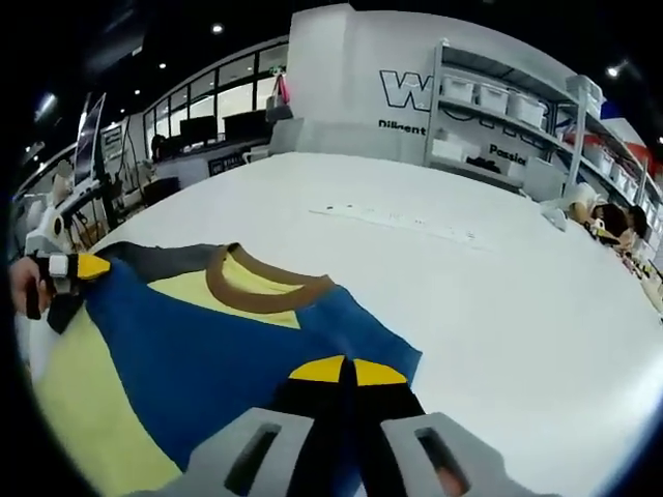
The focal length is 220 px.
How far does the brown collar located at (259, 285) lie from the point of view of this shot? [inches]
7.4 in
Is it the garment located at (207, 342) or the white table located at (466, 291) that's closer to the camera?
The garment
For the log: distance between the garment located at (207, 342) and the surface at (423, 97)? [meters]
2.610 m
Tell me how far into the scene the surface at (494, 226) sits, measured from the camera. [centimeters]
34.8 cm
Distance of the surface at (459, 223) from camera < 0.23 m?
No
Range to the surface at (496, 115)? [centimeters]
118.7 cm
